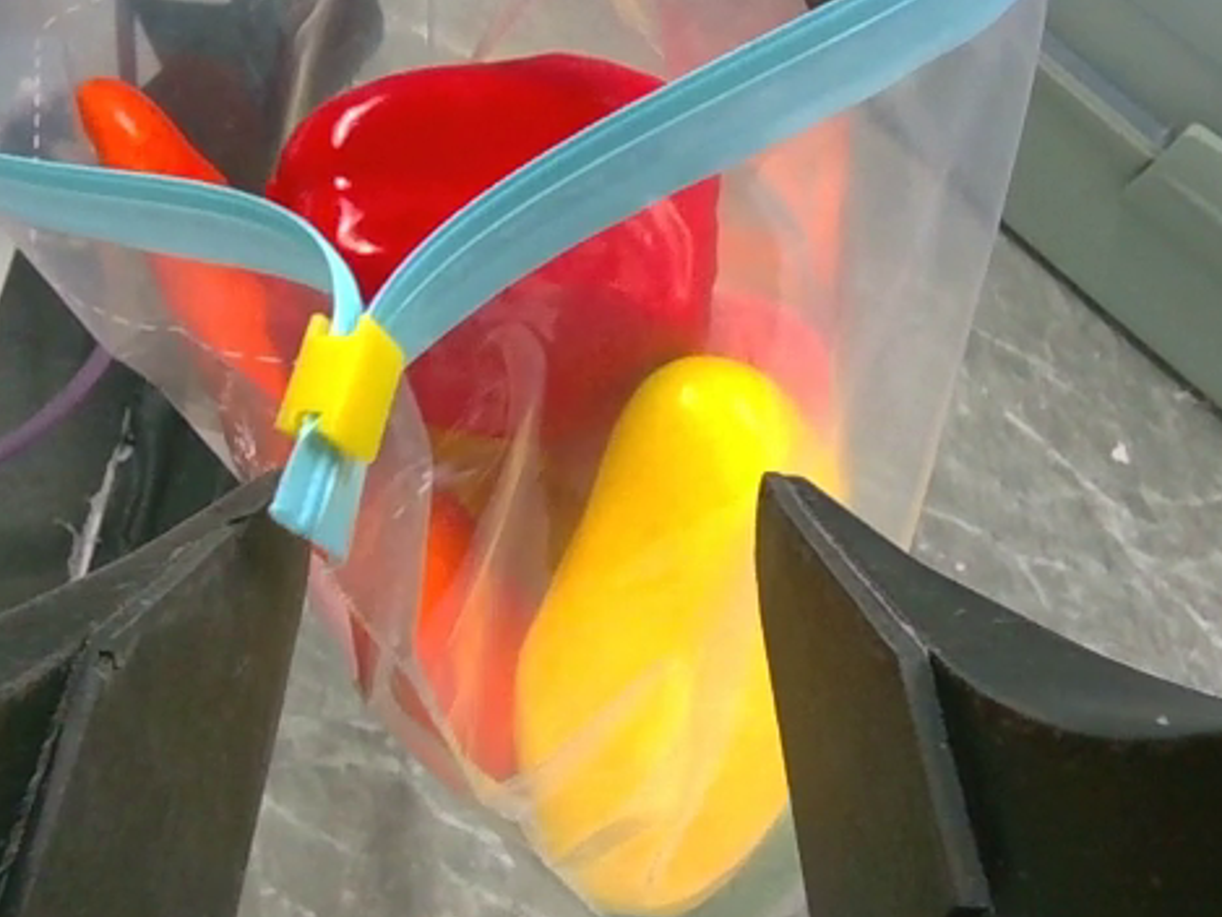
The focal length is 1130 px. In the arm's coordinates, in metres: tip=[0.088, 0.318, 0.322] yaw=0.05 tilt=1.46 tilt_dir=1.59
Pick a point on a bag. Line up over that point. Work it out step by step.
Bag: at (514, 212)
Going straight down, the gripper lands at: (336, 882)
Offset right in the picture ~ -0.012 m (measured in the arm's xy plane; from this camera angle, the point appears right of the landing spot)
Offset up in the picture ~ 0.014 m
Picture right, in the arm's axes = (cos(yaw), sin(yaw)) = (cos(0.05), sin(0.05)) = (0.999, 0.050)
Picture up, in the arm's axes = (-sin(yaw), cos(yaw)) = (-0.050, 0.999)
Move = offset right * picture right + offset up * picture up = -0.012 * (0.999, 0.050) + 0.014 * (-0.050, 0.999) = (-0.013, 0.013) m
New position = tip + move = (0.088, 0.318) + (-0.013, 0.013) = (0.075, 0.331) m
Length of the move = sqrt((-0.013)**2 + 0.013**2) = 0.018 m
Already lined up (within 0.02 m)? 0.018 < 0.02, so yes
